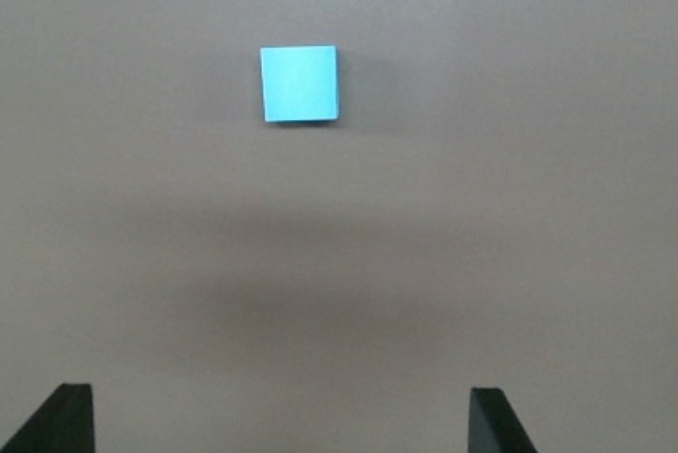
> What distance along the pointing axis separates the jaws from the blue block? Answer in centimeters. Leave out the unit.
37.8
